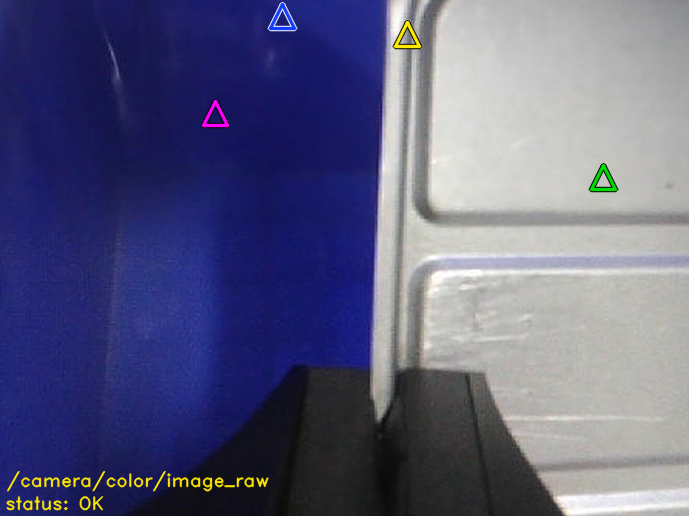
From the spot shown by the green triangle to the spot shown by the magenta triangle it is 10.1 in.
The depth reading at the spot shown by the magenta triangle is 14.1 in.
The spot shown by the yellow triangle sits 5.0 in from the camera.
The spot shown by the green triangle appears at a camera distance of 5.2 in.
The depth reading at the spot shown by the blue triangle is 12.6 in.
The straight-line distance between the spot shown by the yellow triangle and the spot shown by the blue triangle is 8.1 in.
